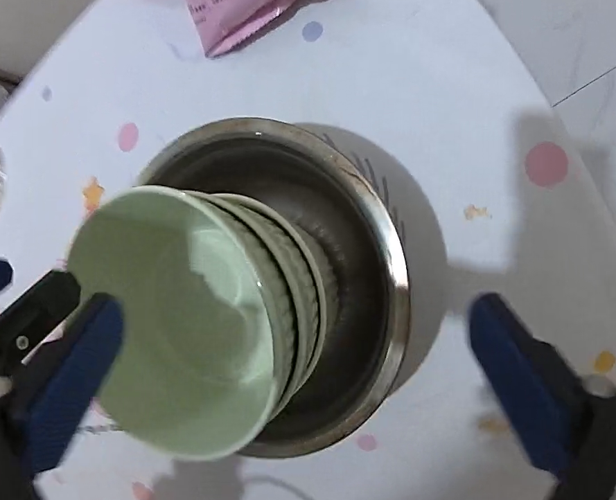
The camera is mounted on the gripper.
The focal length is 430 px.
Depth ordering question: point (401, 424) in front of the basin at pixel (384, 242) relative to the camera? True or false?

false

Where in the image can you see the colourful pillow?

I don't see any colourful pillow in this image.

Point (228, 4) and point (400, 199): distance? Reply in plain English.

Going straight from point (228, 4) to point (400, 199) covers 15.8 cm.

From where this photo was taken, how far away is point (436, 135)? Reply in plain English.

The distance from the camera to point (436, 135) is 22.4 cm.

